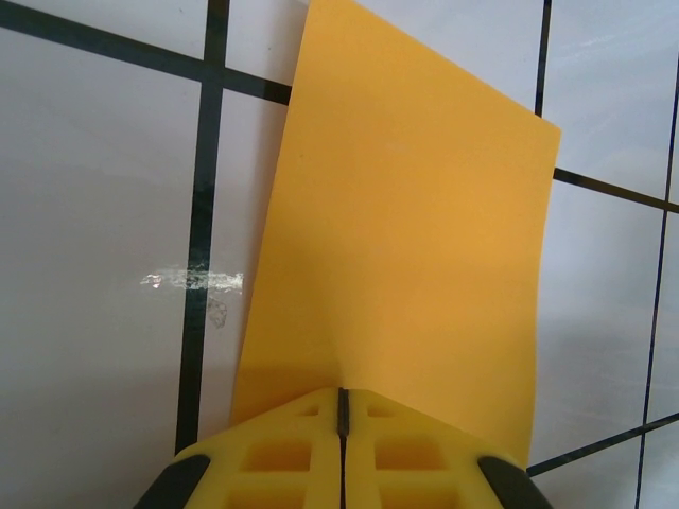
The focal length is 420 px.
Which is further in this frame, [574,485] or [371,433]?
[574,485]

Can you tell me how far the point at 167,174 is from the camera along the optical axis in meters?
0.074

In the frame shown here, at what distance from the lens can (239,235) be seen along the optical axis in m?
0.082

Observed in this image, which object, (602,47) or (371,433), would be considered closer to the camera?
(371,433)

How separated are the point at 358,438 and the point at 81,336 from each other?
1.91 inches

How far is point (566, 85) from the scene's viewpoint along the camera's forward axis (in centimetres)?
13.7

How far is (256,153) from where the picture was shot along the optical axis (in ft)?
0.270

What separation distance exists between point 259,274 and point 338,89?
43 mm

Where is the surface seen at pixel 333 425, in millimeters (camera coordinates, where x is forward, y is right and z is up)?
(74, -1, -30)

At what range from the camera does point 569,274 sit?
145mm

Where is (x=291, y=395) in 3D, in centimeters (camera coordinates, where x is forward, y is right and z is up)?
(8.9, -1.0, -2.9)

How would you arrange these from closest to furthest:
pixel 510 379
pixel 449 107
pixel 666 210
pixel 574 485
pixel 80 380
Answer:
1. pixel 80 380
2. pixel 449 107
3. pixel 510 379
4. pixel 574 485
5. pixel 666 210

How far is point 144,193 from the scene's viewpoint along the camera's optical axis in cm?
7.2

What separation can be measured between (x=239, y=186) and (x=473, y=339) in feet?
0.258

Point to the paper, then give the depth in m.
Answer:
(407, 244), 0.104 m

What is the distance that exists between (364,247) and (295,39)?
0.152 ft

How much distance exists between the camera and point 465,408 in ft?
0.392

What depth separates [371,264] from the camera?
0.323 feet
